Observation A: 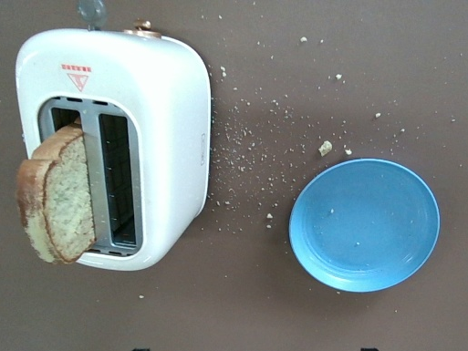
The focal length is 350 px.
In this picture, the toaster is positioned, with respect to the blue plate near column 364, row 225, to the left.
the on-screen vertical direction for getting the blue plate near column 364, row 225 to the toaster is up
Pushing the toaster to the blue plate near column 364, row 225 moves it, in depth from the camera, farther
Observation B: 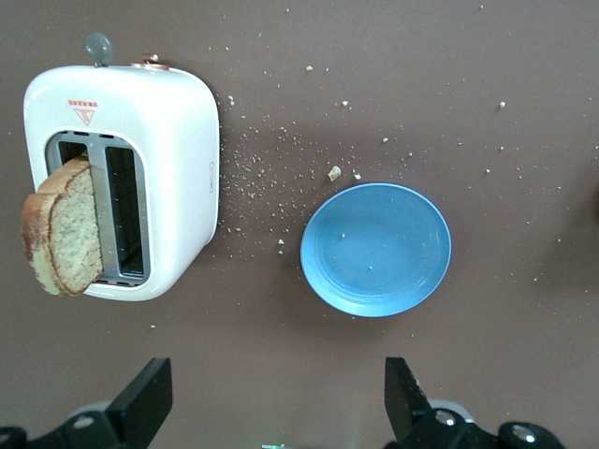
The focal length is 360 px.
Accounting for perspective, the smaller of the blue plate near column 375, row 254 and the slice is the slice.
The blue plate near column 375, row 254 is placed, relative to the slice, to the right in this shot.
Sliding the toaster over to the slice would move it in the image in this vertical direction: down.
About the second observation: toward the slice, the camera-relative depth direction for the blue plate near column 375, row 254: closer
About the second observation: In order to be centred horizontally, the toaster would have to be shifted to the right.
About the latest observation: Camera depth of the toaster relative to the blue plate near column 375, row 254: closer.
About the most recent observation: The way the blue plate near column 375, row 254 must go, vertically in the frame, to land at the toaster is up.
